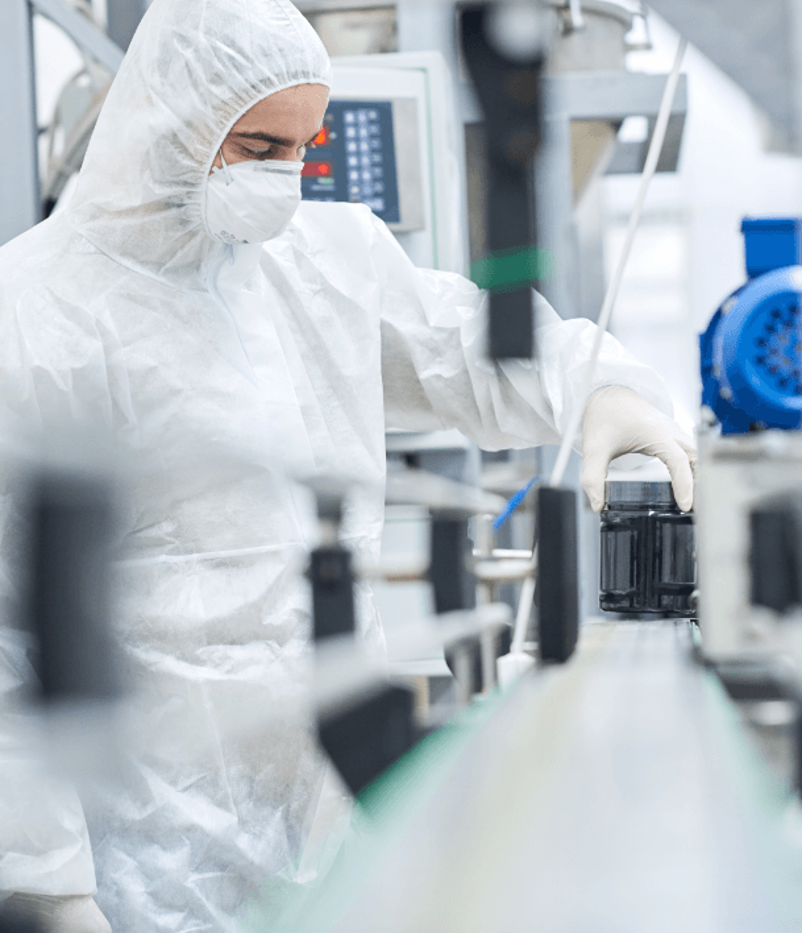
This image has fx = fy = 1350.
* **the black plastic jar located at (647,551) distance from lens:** 159 cm
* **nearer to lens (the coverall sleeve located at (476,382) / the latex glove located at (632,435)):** The latex glove
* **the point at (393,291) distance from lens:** 184 cm
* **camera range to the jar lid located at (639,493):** 158 cm
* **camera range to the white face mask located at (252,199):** 157 cm
